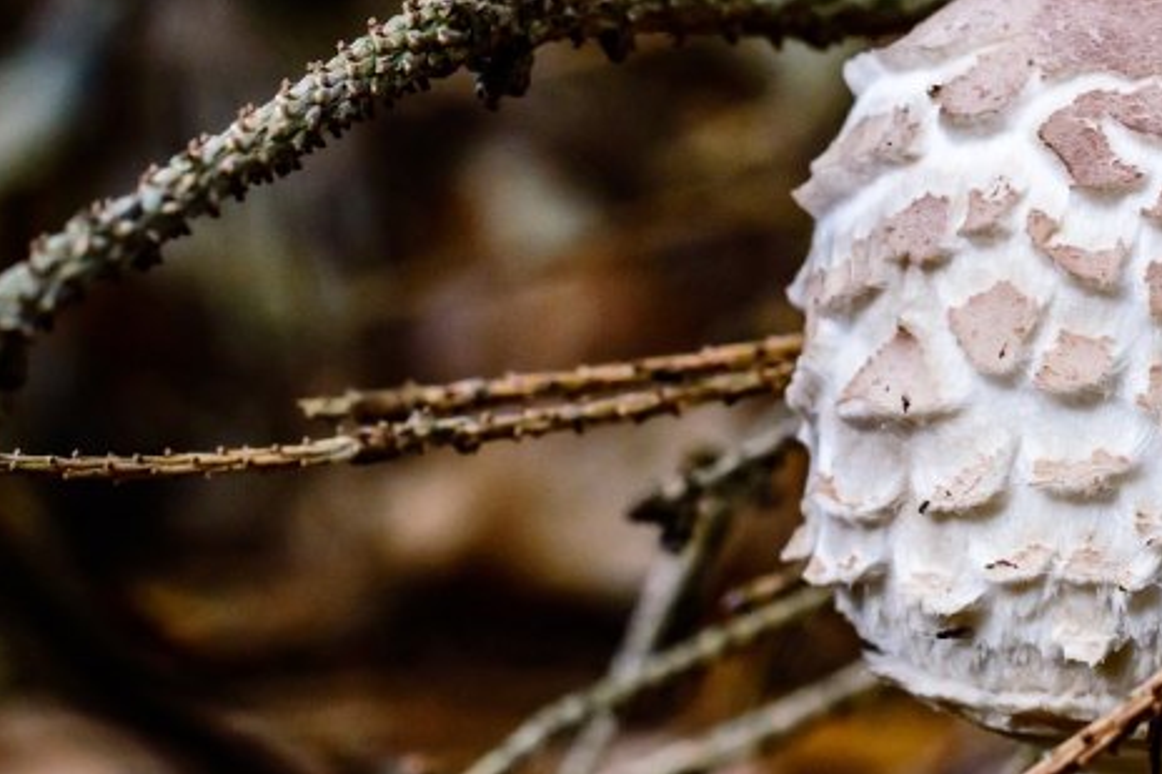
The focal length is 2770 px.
distance camera the mushroom cap seen at column 1143, row 329
Use millimetres.
Answer: 205 millimeters
